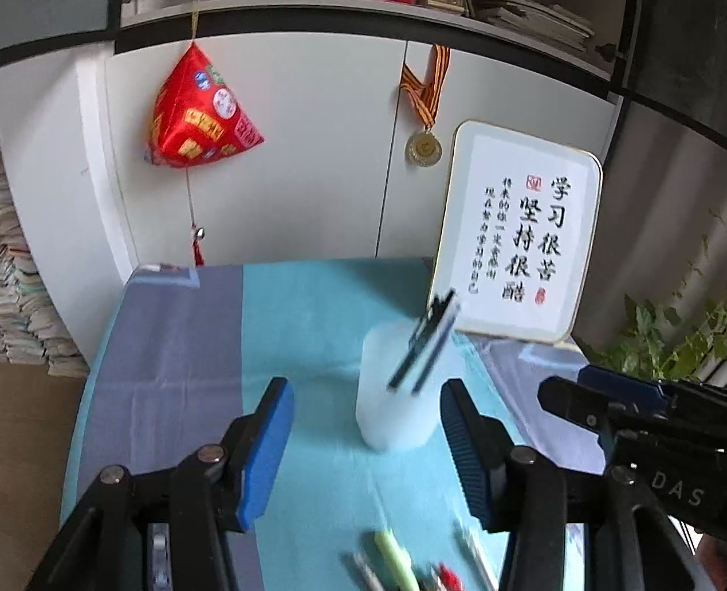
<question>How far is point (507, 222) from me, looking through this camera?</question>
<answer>The camera is 35.9 centimetres from point (507, 222).</answer>
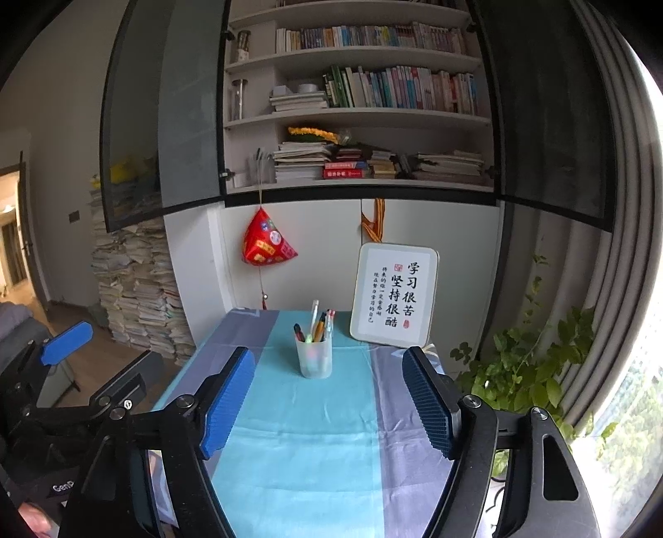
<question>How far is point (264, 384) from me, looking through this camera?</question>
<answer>The camera is 47.4 centimetres from point (264, 384).</answer>
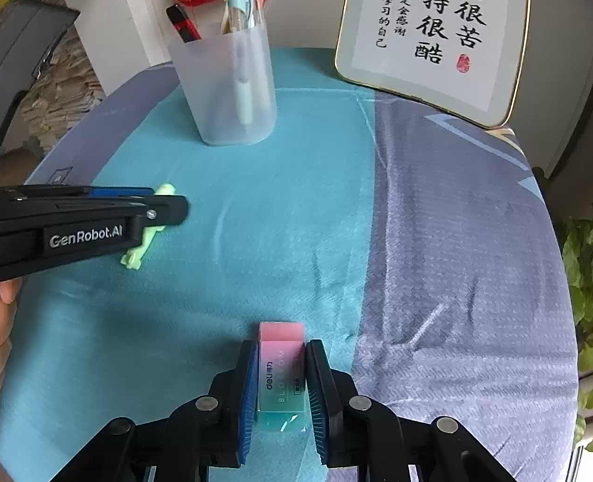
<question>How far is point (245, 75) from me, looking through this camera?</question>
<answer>The camera is 17.4 centimetres from point (245, 75).</answer>
